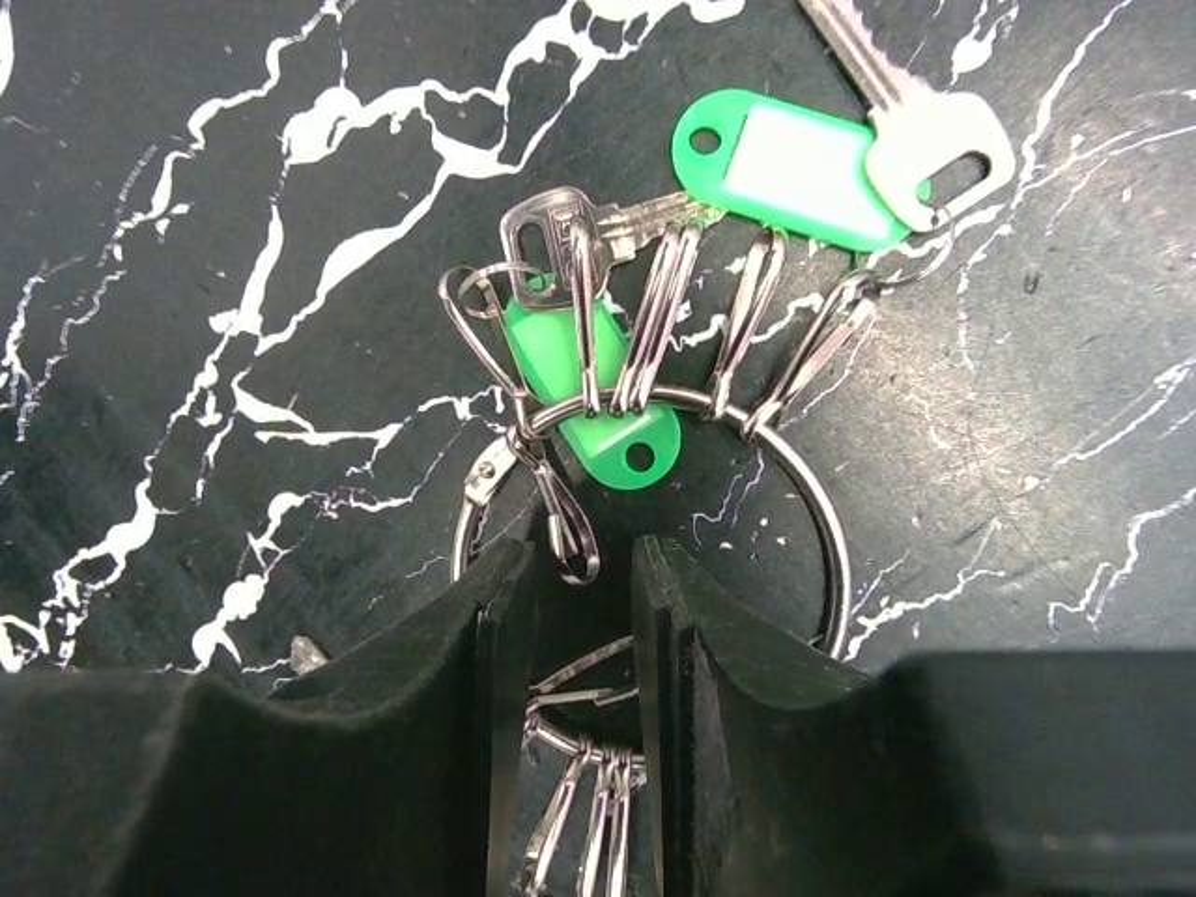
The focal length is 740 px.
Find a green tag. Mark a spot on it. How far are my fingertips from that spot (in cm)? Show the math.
Where the fingertips would meet: at (559, 538), depth ≈ 14.9 cm
Green tag: at (778, 163), depth ≈ 13.8 cm
Forward = object depth - fingertip depth = 13.8 - 14.9 = -1.1 cm
Right of the fingertips ≈ 4.2 cm
Down from the fingertips ≈ -7.2 cm
Straight-line distance = sqrt(forward^2 + right^2 + down^2) = sqrt((-1.1)^2 + 4.2^2 + (-7.2)^2) = 8.4 cm
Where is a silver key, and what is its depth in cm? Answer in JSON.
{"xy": [927, 129], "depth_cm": 13.4}
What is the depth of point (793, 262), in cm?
14.3
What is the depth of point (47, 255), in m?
0.176
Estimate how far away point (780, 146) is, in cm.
13.7
